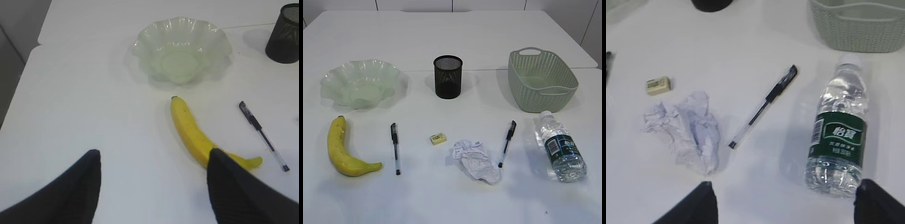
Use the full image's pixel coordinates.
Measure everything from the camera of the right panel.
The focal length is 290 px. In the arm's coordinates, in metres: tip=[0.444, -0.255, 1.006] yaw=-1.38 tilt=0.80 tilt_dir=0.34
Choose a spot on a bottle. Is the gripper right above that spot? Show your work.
Bottle: pixel (842, 136)
Where the gripper would land: (810, 218)
Error right in the image ≈ 0.040 m
Error up in the image ≈ 0.080 m
Image right, in the arm's axes = (cos(yaw), sin(yaw)) = (cos(-1.38), sin(-1.38)) = (0.190, -0.982)
Image up, in the arm's axes = (-sin(yaw), cos(yaw)) = (0.982, 0.190)
Move = error right × image right + error up × image up = 0.040 × (0.190, -0.982) + 0.080 × (0.982, 0.190) = (0.086, -0.024) m
Goal = tip + move = (0.444, -0.255) + (0.086, -0.024) = (0.530, -0.279) m
Length of the move = √(0.086² + (-0.024)²) = 0.089 m
Lined up (within 0.02 m)? 0.089 ≥ 0.02, so no
